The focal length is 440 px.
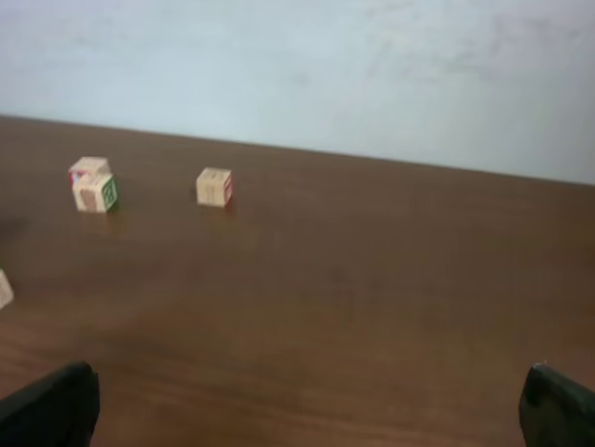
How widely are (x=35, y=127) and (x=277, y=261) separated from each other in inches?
18.19

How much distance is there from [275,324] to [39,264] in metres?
0.220

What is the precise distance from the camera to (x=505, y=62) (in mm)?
534

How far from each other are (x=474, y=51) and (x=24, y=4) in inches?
23.00

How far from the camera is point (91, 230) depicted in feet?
1.431

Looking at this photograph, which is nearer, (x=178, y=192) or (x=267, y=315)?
(x=267, y=315)

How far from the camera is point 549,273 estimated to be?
418 mm

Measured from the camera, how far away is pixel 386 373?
12.19 inches

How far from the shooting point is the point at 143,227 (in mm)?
443

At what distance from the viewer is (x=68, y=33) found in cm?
59.4

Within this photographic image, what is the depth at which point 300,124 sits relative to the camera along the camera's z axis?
61.4cm

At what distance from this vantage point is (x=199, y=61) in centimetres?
58.7

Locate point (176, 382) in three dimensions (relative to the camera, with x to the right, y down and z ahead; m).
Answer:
(-0.081, 0.107, 0.295)

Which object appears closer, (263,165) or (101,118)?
(263,165)

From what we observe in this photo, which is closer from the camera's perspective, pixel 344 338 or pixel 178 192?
pixel 344 338

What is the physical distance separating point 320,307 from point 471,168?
36.7cm

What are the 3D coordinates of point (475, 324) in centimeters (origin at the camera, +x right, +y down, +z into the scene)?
(14.6, 8.3, 35.4)
